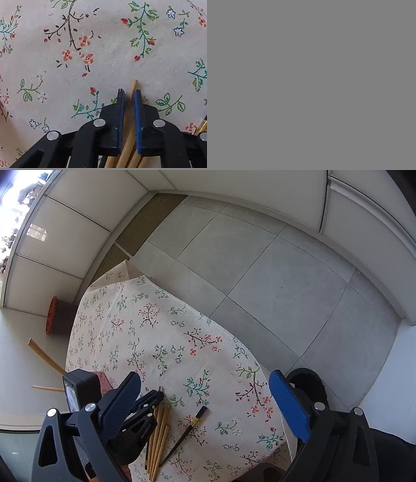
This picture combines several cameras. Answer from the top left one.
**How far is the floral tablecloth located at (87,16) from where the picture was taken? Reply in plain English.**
The camera is 0.123 meters from the floral tablecloth located at (87,16).

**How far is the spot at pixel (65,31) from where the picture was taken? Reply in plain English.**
The camera is 0.128 meters from the spot at pixel (65,31).

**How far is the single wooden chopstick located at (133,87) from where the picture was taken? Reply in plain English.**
The camera is 0.125 meters from the single wooden chopstick located at (133,87).

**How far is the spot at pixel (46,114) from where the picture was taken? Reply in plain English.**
The camera is 0.137 meters from the spot at pixel (46,114).

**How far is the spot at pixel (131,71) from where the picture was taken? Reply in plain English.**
The camera is 0.125 meters from the spot at pixel (131,71).

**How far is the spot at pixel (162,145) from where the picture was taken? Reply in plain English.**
The camera is 0.069 meters from the spot at pixel (162,145).

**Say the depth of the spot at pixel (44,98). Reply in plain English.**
Its depth is about 0.136 meters.

